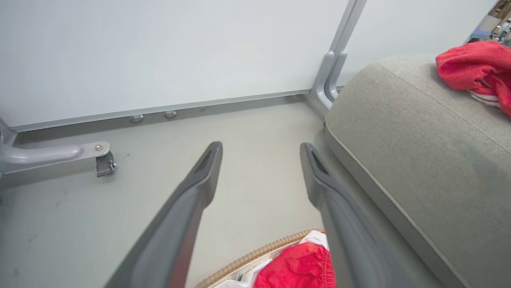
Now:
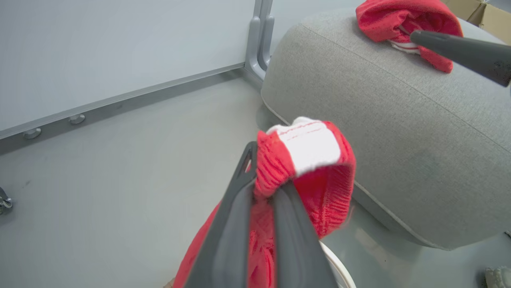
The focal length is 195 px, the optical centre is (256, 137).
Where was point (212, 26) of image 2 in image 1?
[292, 56]
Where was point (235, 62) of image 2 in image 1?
[302, 88]
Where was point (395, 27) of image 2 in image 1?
[476, 79]
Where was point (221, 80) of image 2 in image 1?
[286, 101]
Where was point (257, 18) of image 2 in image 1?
[331, 53]
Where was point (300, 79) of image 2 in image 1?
[370, 113]
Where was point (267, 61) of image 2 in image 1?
[332, 91]
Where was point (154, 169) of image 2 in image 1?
[222, 167]
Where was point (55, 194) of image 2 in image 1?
[145, 169]
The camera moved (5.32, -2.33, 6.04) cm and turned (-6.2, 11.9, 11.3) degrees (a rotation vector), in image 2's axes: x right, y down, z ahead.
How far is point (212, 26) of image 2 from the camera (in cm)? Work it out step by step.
In image 1: (292, 56)
Lens distortion: small
With the camera's turn undone = (292, 56) rotated by (6.2, -11.9, -11.3) degrees = (233, 29)
Parallax in x = 233 − 212 = 21 px
Pixels from centre = 233 − 256 = -23 px
Depth = (focal length × move right − pixels from centre × move ahead) / parallax = (195 × 5.32 − (-23) × 6.04) / 21 = (1037.4 − (-138.92)) / 21 = 1176.32 / 21 = 56.0 cm
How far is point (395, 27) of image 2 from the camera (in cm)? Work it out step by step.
In image 1: (476, 79)
Lens distortion: too large to triangulate
Estimated depth ≈ 31.2 cm
